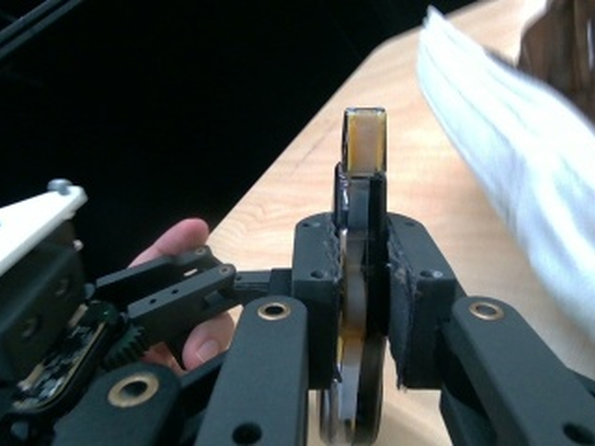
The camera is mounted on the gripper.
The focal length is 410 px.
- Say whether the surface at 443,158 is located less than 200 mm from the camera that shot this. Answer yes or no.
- no
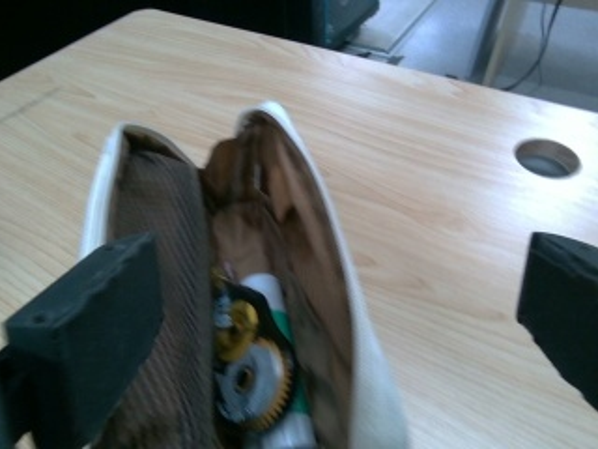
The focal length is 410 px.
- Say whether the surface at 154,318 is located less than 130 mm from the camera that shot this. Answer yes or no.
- yes
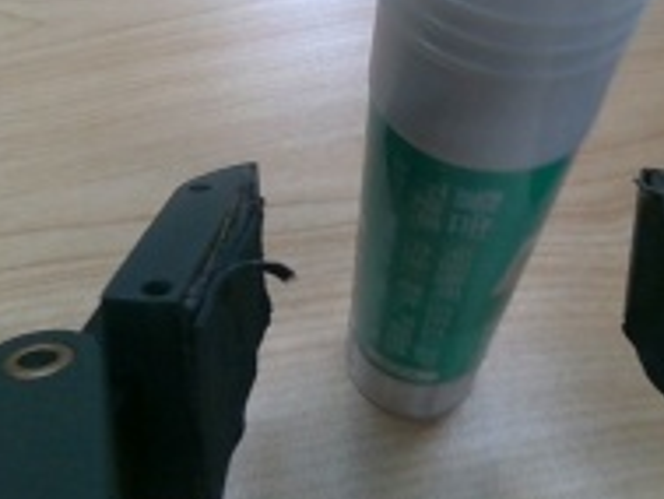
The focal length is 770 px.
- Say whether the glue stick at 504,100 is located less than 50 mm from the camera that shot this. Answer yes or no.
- no
